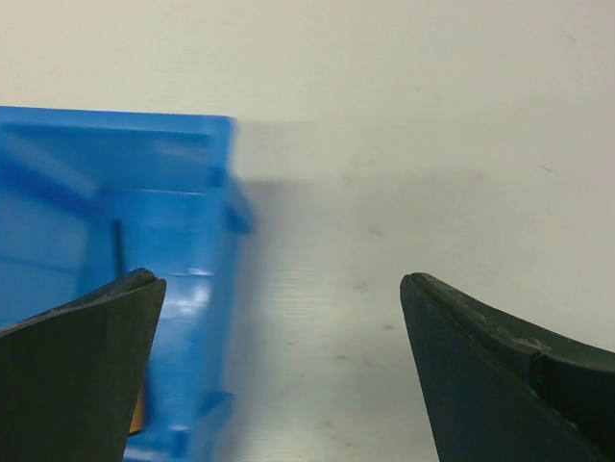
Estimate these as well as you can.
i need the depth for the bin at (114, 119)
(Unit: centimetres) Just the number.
22.9

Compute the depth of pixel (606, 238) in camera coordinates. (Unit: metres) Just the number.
0.324

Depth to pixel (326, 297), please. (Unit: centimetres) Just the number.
31.5

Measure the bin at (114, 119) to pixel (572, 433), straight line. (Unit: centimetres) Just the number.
24.1

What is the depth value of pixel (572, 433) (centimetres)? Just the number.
6.4

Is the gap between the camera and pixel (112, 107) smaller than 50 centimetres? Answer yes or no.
yes

